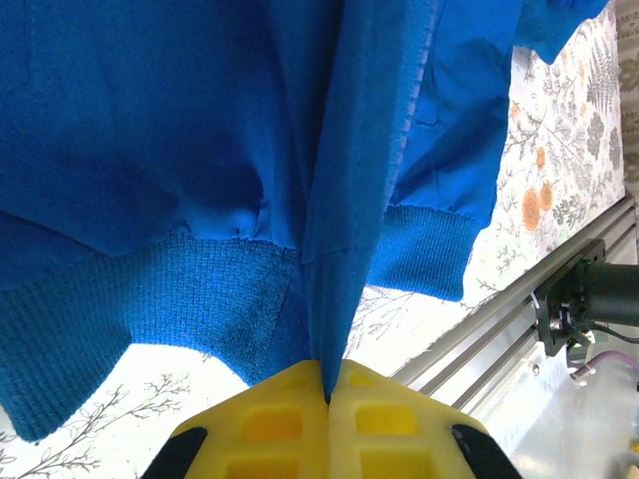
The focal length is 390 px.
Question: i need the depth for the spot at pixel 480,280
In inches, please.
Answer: 11.6

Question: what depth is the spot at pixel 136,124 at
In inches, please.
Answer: 4.8

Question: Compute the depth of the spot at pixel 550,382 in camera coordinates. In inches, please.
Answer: 15.3

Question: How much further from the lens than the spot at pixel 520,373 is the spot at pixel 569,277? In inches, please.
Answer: 2.1

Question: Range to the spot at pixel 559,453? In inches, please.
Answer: 16.0

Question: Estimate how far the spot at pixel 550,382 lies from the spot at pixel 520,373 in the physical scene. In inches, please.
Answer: 2.9

